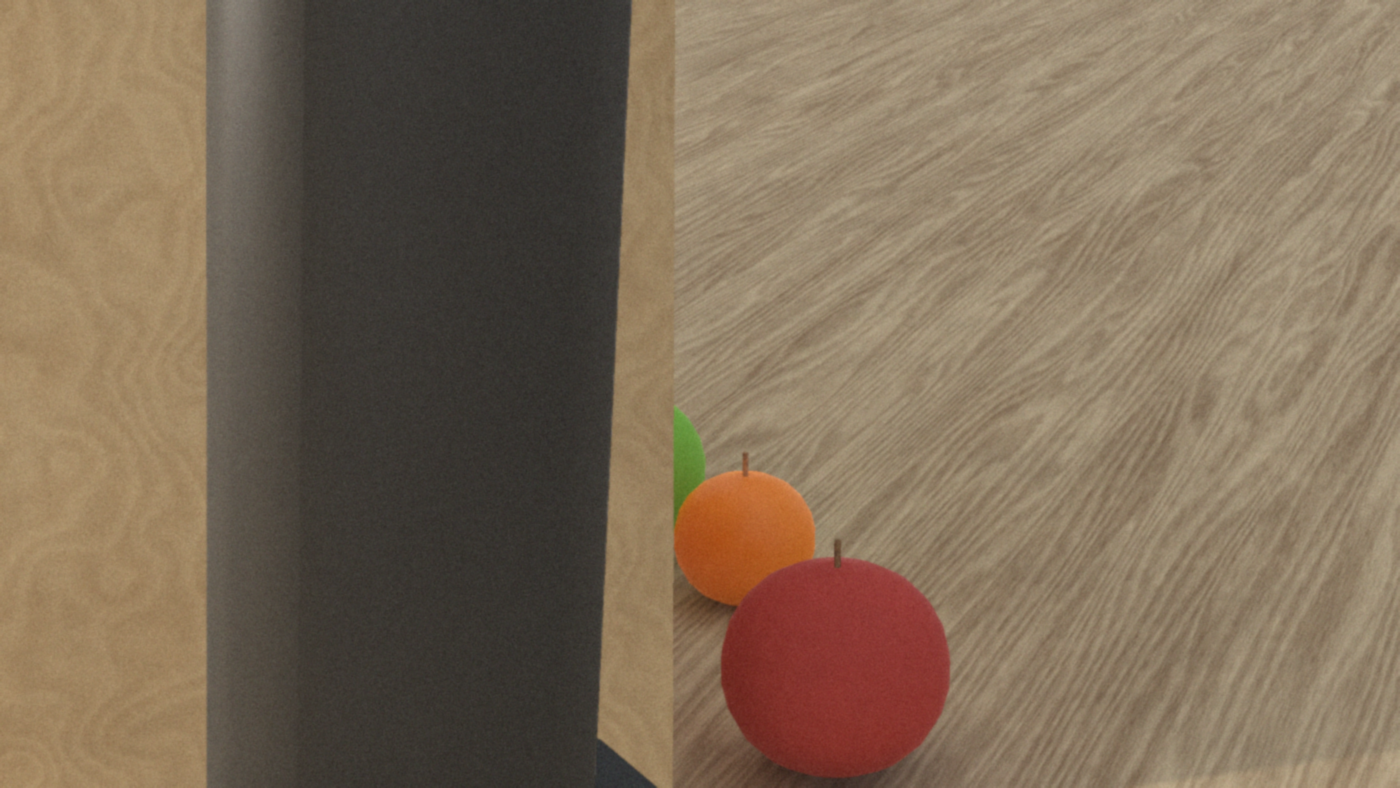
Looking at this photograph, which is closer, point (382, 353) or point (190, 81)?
point (382, 353)

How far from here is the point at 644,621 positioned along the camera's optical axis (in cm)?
89.0

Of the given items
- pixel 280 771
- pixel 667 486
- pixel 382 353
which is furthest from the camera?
pixel 667 486

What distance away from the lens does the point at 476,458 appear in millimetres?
490

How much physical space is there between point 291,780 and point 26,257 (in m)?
0.341

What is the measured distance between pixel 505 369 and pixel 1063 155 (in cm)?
168.5

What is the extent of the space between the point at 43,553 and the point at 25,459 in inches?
1.21

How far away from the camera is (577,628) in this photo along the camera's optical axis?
520mm

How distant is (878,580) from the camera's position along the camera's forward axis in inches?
37.65

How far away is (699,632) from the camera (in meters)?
1.113

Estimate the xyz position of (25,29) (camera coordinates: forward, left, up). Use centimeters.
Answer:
(79.1, 19.7, 10.6)

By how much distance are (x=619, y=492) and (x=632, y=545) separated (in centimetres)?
1.9

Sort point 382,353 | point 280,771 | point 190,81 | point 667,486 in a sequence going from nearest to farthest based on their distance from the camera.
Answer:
point 382,353 < point 280,771 < point 190,81 < point 667,486

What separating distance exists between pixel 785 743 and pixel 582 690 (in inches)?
16.83

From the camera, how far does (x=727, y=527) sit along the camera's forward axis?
1116 mm

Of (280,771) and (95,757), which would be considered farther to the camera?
(95,757)

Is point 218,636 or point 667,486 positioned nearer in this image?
point 218,636

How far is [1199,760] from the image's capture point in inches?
38.98

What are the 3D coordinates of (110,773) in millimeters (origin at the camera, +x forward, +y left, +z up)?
(858, 187, -120)

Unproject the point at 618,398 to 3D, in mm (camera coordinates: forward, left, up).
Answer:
(867, 26, -1)

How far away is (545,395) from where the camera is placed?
49.5 cm

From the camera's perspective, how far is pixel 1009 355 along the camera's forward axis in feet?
5.059

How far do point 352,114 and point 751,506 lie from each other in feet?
2.168
